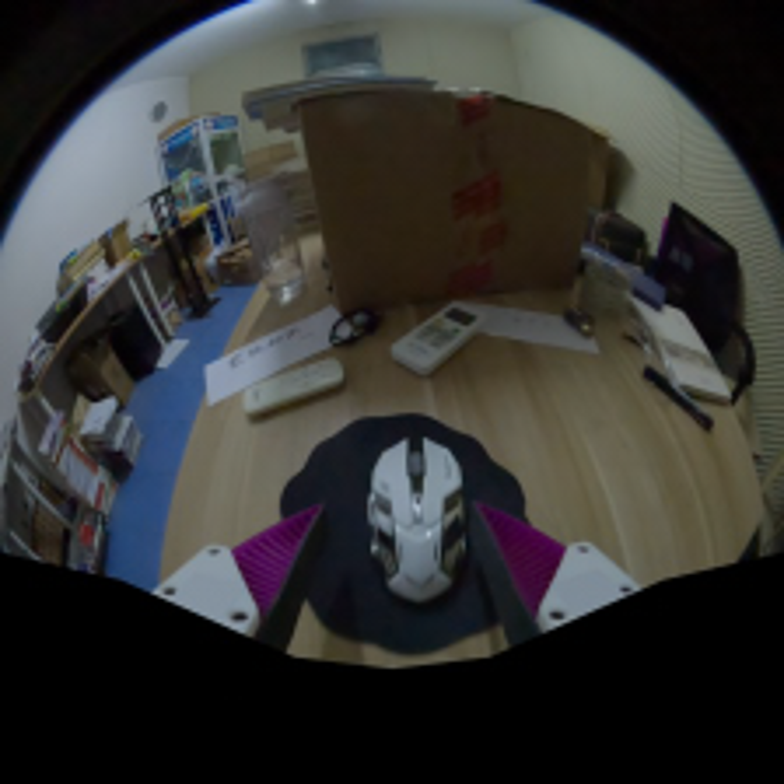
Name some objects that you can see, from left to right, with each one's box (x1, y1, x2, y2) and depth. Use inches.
- white paper sheet: [203, 304, 340, 406]; 16.0 in
- cardboard box: [217, 238, 262, 284]; 84.5 in
- clear glass cup: [238, 178, 304, 304]; 14.2 in
- white remote control: [245, 357, 343, 416]; 13.0 in
- black mouse pad: [280, 413, 525, 654]; 7.3 in
- cardboard box: [301, 91, 606, 312]; 12.3 in
- white computer mouse: [368, 438, 466, 602]; 7.2 in
- white remote control: [392, 304, 483, 374]; 14.0 in
- white paper sheet: [469, 304, 598, 354]; 15.0 in

